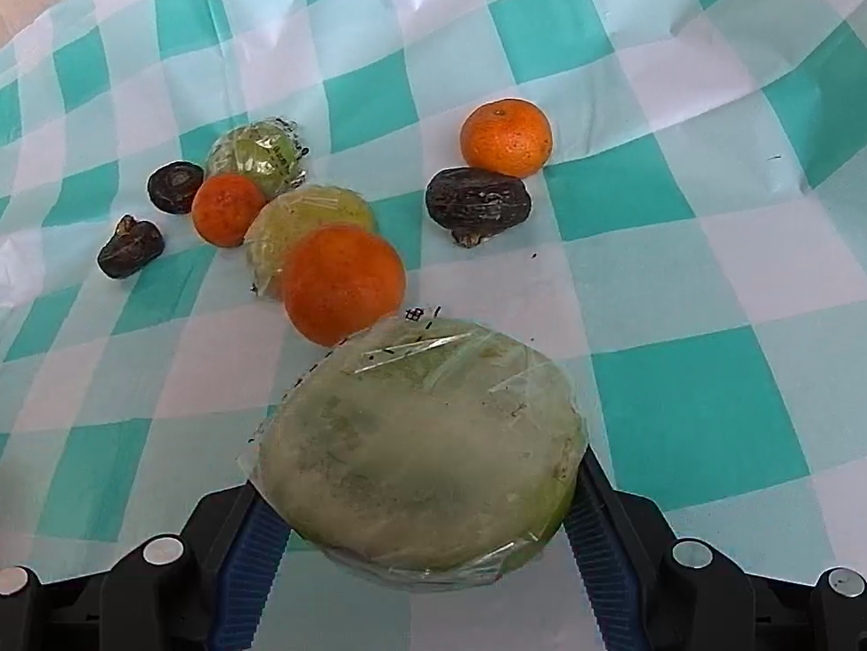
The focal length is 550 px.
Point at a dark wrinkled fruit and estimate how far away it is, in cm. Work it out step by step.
Location: (475, 203)
Endpoints: (434, 220), (517, 178)
Span in the image = √((517 - 434)² + (220 - 178)²) = 93 px
Physical span ≈ 3.7 cm
Distance from the camera = focal length · physical span / span in the image = 550 · 3.7 / 93 = 21.9 cm
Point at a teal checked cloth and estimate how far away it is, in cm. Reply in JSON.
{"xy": [822, 260], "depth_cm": 16.8}
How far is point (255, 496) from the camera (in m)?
0.093
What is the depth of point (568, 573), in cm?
12.9
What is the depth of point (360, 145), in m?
0.308
